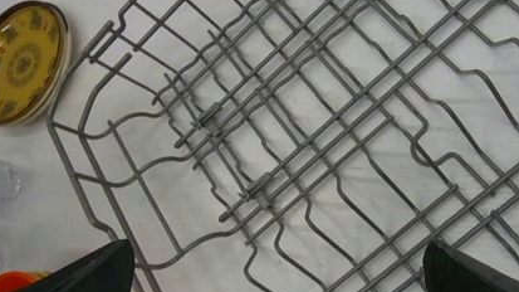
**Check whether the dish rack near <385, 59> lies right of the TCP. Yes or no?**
yes

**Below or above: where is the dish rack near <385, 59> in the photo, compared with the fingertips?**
Above.

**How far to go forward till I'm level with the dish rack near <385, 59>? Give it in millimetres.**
Roughly 229 mm.

